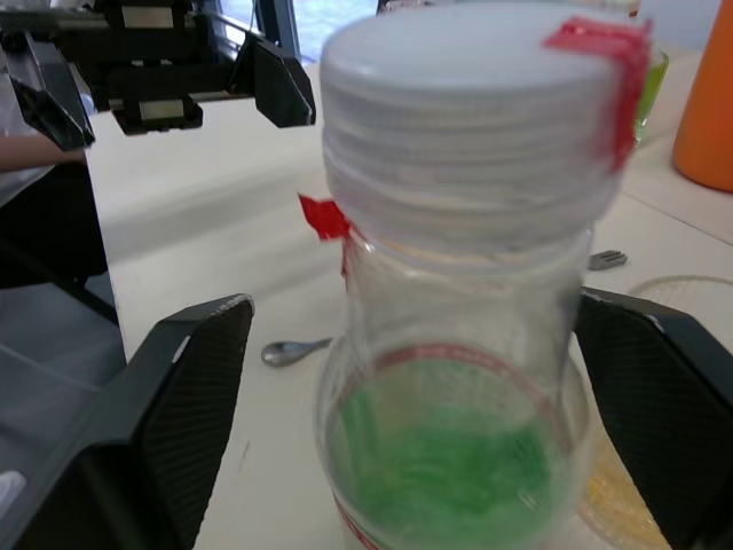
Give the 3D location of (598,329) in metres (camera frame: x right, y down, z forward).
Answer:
(0.043, 0.011, 0.083)

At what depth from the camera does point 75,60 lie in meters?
0.167

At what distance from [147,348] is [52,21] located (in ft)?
0.513

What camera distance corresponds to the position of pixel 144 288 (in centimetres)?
31.3

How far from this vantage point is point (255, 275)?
318 mm

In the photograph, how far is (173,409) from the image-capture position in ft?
0.204

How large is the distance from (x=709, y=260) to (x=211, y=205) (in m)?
0.385

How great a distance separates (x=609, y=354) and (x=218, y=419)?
7.0 centimetres

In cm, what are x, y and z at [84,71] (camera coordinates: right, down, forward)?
(-10.9, -7.7, 17.2)

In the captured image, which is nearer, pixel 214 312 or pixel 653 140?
pixel 214 312

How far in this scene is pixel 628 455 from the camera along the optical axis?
0.075 meters

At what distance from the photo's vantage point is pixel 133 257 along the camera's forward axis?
34.1 centimetres

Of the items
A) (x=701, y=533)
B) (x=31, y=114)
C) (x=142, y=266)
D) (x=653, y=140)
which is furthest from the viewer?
(x=653, y=140)

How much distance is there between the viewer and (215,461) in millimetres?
76

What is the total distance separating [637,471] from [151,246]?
0.354 metres

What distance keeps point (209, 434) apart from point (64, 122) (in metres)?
0.106

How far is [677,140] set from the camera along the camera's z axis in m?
0.380

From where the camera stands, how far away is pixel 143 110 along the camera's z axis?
0.190 metres

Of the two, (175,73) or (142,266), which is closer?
(175,73)

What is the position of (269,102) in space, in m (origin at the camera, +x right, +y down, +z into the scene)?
(-0.041, -0.072, 0.191)

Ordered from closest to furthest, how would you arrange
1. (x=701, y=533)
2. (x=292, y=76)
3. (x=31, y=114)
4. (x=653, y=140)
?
(x=701, y=533), (x=31, y=114), (x=292, y=76), (x=653, y=140)

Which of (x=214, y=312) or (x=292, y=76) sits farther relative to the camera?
(x=292, y=76)
